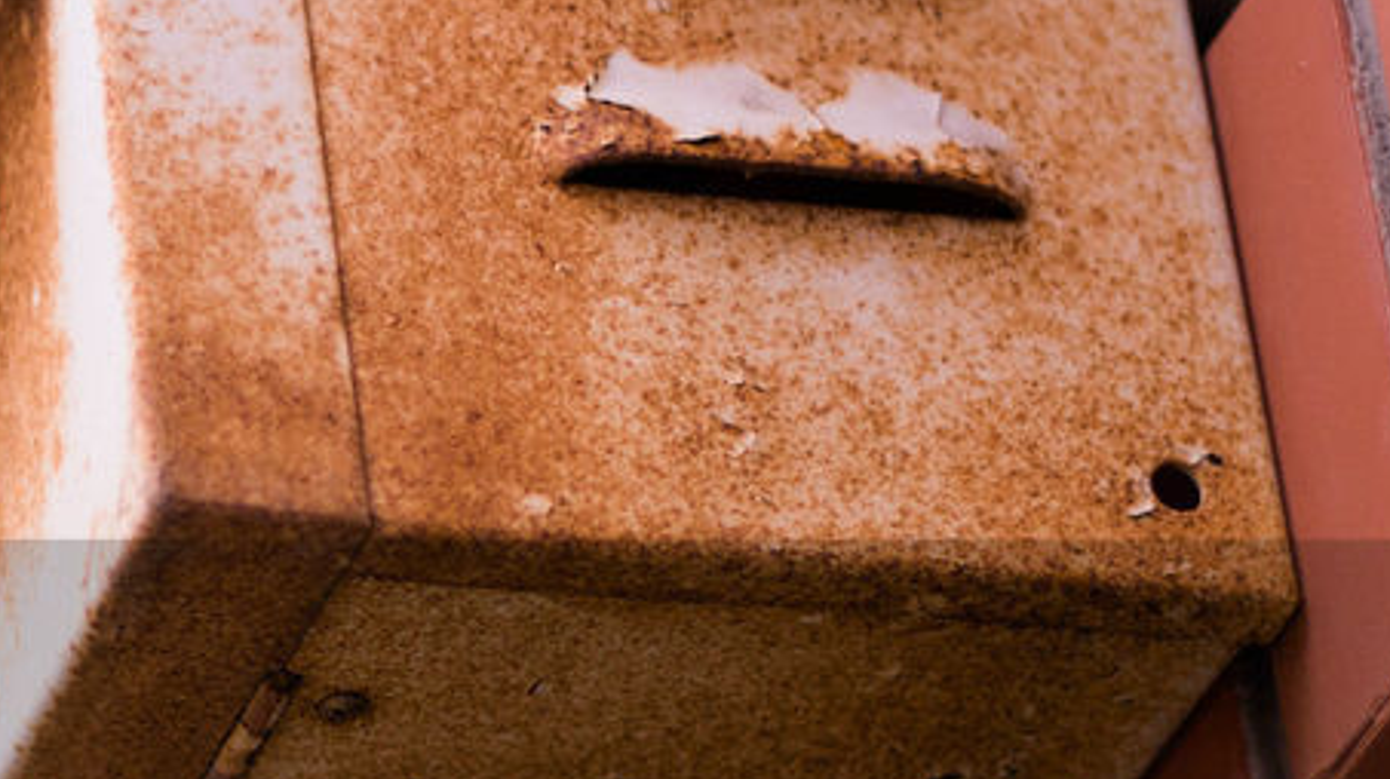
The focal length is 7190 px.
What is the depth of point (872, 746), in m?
0.867
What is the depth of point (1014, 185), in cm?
85.6
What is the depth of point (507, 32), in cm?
85.0
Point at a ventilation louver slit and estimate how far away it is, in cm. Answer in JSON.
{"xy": [777, 142], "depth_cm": 84.9}
